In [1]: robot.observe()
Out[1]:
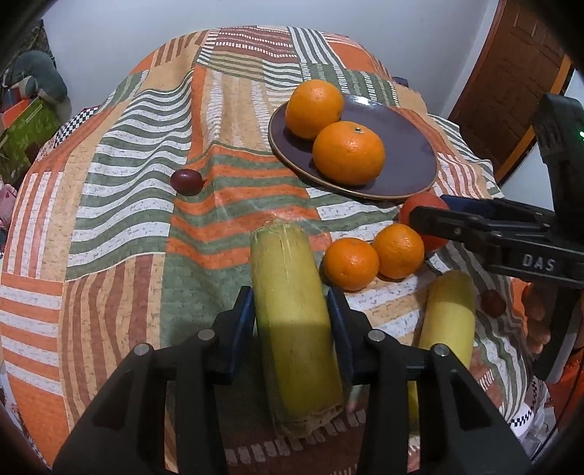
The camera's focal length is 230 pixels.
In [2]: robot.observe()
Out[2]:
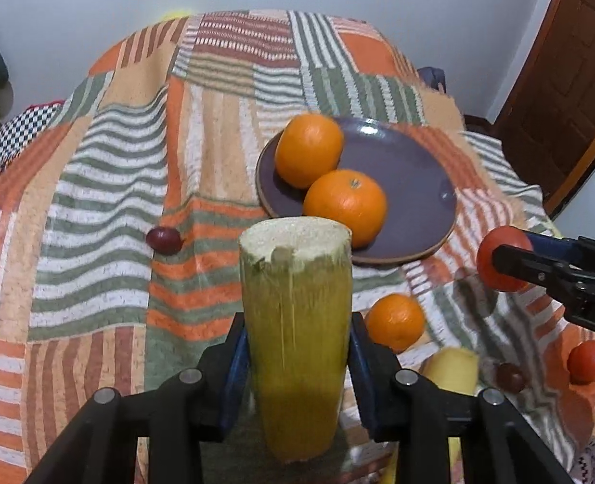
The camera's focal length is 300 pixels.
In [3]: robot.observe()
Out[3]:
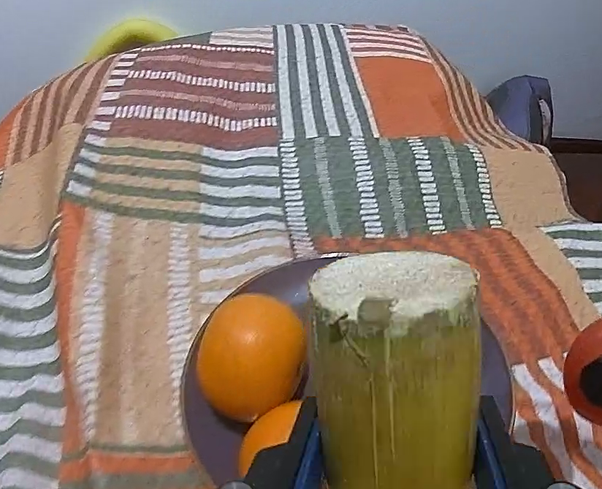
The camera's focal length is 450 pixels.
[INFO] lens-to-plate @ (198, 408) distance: 239 mm
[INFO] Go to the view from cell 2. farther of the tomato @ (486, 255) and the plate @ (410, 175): the plate
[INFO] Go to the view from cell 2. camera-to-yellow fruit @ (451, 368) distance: 145 mm
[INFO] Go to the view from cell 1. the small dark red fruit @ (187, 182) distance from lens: 164 mm
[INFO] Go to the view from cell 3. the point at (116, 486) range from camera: 198 mm
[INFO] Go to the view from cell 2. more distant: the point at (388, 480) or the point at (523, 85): the point at (523, 85)
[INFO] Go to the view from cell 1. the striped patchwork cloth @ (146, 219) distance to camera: 129 mm
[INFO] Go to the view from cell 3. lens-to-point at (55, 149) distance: 380 mm
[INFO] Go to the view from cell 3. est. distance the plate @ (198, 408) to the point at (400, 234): 247 mm
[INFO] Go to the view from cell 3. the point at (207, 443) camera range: 224 mm
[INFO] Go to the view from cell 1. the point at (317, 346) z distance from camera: 87 mm
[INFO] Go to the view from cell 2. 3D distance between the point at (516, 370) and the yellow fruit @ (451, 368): 68 mm
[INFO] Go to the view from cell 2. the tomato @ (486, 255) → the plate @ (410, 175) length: 144 mm
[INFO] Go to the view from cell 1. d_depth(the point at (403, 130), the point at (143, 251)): 130 mm
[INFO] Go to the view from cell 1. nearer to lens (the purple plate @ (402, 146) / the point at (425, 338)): the point at (425, 338)
